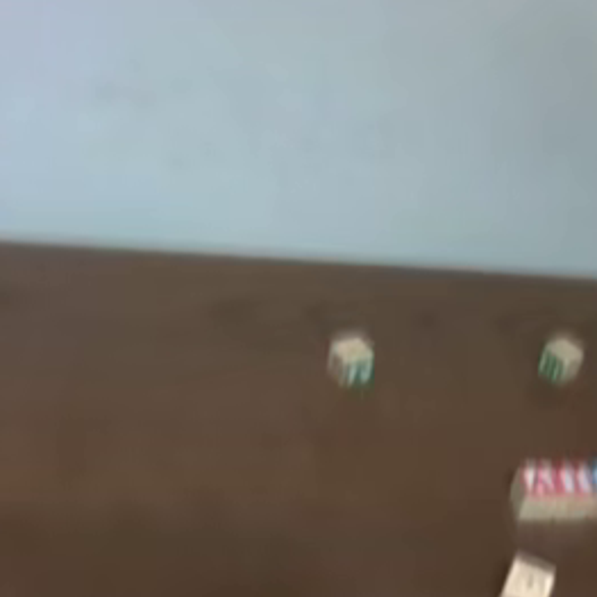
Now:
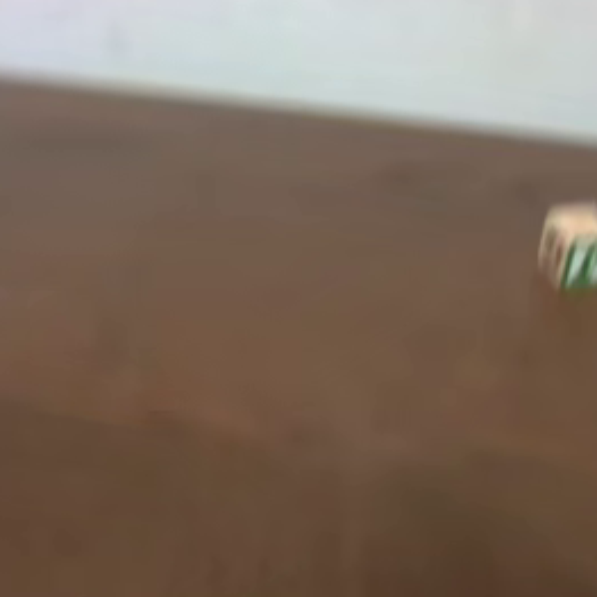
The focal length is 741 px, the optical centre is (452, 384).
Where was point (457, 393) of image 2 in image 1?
[291, 470]
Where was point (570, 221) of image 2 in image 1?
[346, 350]
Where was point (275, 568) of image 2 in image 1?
[214, 582]
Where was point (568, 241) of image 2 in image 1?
[345, 363]
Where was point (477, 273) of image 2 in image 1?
[291, 385]
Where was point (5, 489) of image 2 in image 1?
[48, 565]
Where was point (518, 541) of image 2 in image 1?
[335, 548]
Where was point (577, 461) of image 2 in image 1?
[361, 501]
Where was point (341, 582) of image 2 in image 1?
[249, 583]
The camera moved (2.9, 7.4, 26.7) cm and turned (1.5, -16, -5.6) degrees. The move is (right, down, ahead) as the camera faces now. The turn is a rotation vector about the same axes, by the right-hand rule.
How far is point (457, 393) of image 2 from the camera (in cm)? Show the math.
In image 1: (291, 470)
Lens distortion: small
Without the rotation = (291, 470) rotated by (-1.5, 16, 5.6) degrees = (492, 482)
Parallax in y = 482 - 393 = 89 px
Pixels from centre = 482 - 384 = 98 px
Depth = (focal length * move down - pixels from centre * move ahead) / parallax = (741 * 7.4 - 98 * 26.7) / 89 = (5483.4 - 2616.6) / 89 = 2866.8 / 89 = 32.2 cm
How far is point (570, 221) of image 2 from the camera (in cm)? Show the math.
In image 1: (346, 350)
Lens distortion: small
Without the rotation = (346, 350) rotated by (-1.5, 16, 5.6) degrees = (557, 370)
Parallax in y = 370 - 221 = 149 px
Pixels from centre = 370 - 384 = -14 px
Depth = (focal length * move down - pixels from centre * move ahead) / parallax = (741 * 7.4 - (-14) * 26.7) / 149 = (5483.4 - (-373.8)) / 149 = 5857.2 / 149 = 39.3 cm
